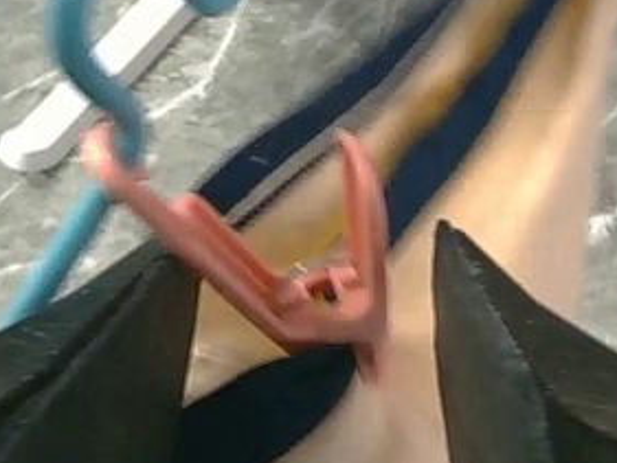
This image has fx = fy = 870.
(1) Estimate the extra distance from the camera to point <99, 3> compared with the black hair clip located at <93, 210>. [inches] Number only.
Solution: no black hair clip visible
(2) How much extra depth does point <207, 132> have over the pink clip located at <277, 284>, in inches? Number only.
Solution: 15.7
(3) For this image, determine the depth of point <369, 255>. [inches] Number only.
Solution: 6.0
